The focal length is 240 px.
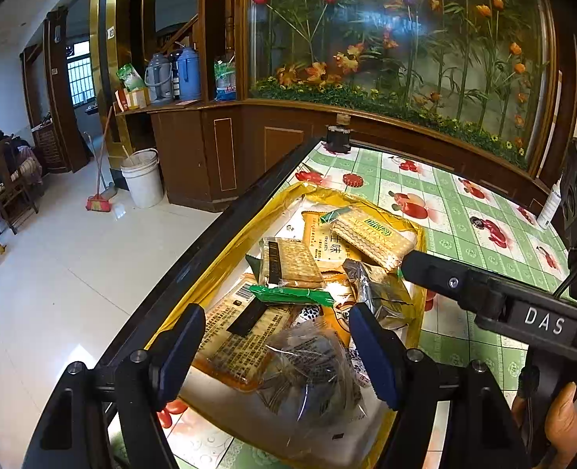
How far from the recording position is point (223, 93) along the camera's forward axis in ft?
3.95

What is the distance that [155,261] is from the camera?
1.24 metres

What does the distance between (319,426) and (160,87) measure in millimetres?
1650

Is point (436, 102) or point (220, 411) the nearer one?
point (220, 411)

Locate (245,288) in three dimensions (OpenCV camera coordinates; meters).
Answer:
(-0.036, 0.046, 0.199)

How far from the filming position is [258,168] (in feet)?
4.78

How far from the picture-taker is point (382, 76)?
98.2 cm

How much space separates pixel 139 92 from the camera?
122.4 cm

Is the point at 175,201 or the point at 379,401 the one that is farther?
the point at 175,201

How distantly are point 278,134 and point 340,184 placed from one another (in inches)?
38.40

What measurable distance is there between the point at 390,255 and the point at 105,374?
0.23 meters

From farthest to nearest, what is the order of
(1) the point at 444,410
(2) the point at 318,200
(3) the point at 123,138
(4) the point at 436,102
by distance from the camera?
(3) the point at 123,138
(4) the point at 436,102
(2) the point at 318,200
(1) the point at 444,410

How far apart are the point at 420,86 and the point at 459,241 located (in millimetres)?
1069

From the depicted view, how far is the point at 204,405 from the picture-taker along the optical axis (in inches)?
4.67

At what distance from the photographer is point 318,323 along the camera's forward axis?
0.18 metres

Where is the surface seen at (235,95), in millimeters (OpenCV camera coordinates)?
(-292, -796, 1208)

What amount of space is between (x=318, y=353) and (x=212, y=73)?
1.52 m

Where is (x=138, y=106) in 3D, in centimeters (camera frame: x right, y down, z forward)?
(-102.4, -90.2, 127.8)

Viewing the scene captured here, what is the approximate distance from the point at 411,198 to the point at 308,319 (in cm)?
34.1

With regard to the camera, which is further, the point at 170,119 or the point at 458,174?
the point at 170,119

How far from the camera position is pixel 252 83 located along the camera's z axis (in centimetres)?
118.8

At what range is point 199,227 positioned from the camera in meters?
1.48

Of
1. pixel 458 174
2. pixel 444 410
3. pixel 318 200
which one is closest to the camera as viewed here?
pixel 444 410
